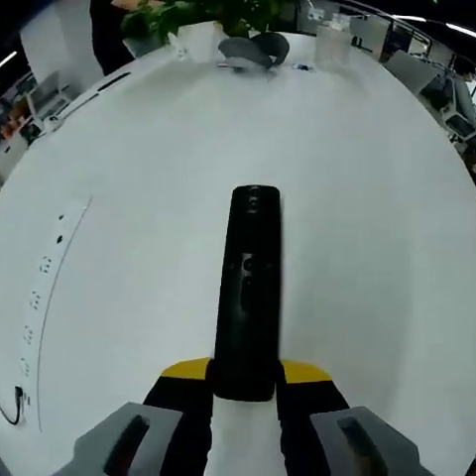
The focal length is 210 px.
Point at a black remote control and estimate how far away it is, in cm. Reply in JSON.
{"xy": [248, 288], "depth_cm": 12.2}
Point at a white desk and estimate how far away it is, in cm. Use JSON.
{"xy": [386, 228], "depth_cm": 16.2}
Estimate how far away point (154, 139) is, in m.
0.216
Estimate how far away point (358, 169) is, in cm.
18.9
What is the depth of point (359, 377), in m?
0.118
